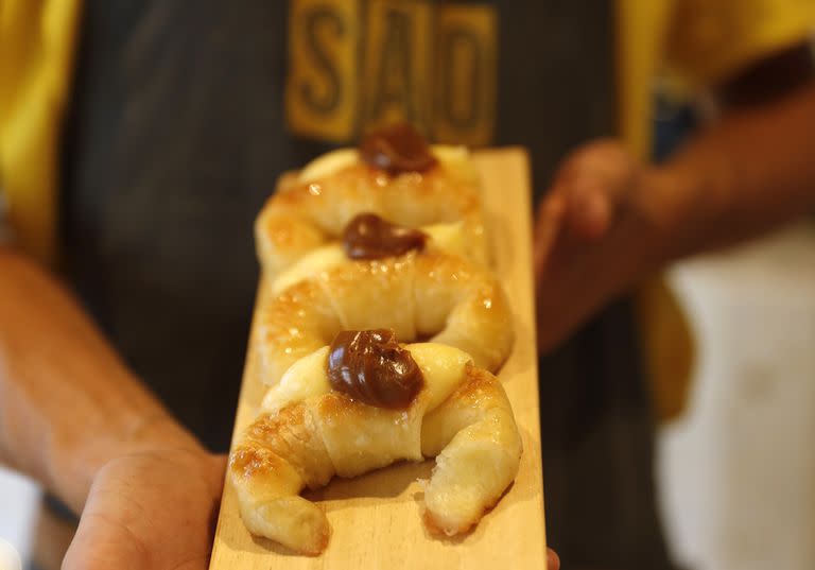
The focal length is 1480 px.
Prompt: width of the dulce de leche dollop seen at (374, 368)?
(A) 1.4cm
(B) 0.9cm
(C) 2.3cm
(D) 3.7cm
Response: D

Prompt: Compute the depth of the croissant seen at (374, 442) in camera coordinates.
(A) 28.3cm
(B) 55.6cm
(C) 108.9cm
Response: B

Prompt: Let me know the depth of the dulce de leche dollop seen at (374, 368).
(A) 28.0cm
(B) 54.8cm
(C) 107.1cm
(D) 14.3cm
Response: B

Prompt: Hey, how wide's the croissant seen at (374, 442)?
(A) 10.8cm
(B) 5.1cm
(C) 22.9cm
Response: A

